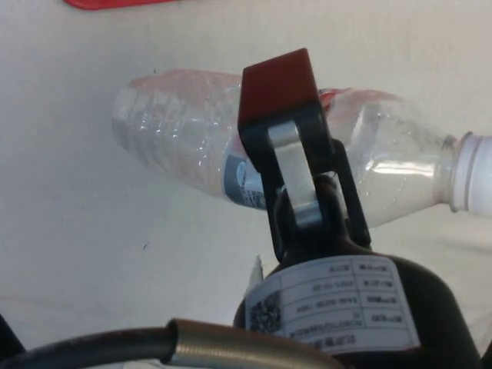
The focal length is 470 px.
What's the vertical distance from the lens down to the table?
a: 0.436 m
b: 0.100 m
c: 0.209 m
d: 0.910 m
a
